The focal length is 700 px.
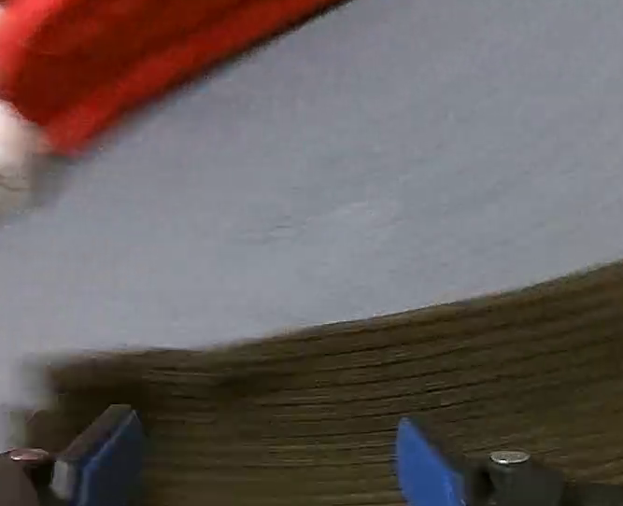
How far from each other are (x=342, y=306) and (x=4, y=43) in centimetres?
77.4

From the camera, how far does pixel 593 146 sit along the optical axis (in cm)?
41.7

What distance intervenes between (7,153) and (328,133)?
61.7cm

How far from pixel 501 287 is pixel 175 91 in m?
0.74

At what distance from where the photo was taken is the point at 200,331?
54.2 centimetres

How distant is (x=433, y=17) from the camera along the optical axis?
0.68 m

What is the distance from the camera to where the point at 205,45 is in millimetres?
935

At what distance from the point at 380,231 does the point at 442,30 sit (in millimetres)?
263

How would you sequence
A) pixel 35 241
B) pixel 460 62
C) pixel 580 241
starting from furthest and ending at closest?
pixel 35 241, pixel 460 62, pixel 580 241

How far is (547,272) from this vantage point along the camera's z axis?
0.37m

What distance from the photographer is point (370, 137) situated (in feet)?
1.93

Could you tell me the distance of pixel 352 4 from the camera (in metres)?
0.83

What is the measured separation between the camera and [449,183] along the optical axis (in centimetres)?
48.2

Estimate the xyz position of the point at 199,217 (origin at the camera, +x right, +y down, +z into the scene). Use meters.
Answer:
(-0.109, -0.034, 0.676)

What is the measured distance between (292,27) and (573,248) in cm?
62.3

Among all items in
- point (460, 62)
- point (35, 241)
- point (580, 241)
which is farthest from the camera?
point (35, 241)

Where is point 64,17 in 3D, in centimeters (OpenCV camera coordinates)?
(-33.3, -32.4, 87.7)

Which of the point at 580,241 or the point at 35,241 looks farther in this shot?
the point at 35,241

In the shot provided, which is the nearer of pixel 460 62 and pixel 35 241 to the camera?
pixel 460 62

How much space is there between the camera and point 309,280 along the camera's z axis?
502mm

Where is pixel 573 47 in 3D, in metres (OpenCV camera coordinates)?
(0.203, -0.159, 0.500)

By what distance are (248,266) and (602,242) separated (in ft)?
0.96
